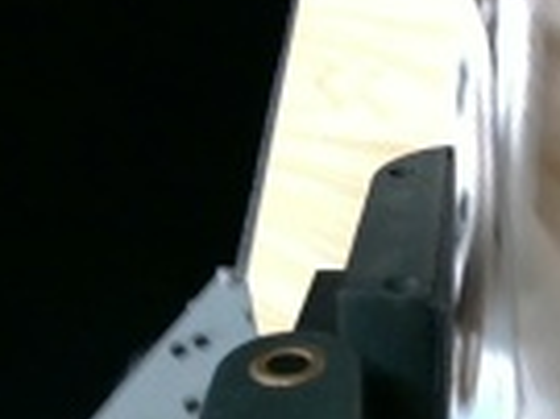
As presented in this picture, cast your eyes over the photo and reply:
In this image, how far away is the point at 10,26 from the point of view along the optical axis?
1013 millimetres

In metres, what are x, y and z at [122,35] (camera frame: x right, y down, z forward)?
(-0.172, -0.199, 1.074)

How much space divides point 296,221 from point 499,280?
44.7 cm

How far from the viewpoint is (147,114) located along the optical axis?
3.641 ft

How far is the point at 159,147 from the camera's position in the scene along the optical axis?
112.8 centimetres

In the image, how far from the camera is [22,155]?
1.054 meters

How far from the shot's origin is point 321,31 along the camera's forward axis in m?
0.541

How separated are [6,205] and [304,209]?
59.3 cm

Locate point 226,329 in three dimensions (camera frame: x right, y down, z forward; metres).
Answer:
(-0.015, 0.038, 0.299)

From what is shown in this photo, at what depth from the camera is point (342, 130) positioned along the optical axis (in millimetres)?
524

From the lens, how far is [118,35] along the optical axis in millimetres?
1072

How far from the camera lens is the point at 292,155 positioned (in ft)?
1.835

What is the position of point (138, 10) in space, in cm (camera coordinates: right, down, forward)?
(-15.5, -22.9, 107.9)

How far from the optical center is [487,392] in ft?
0.391
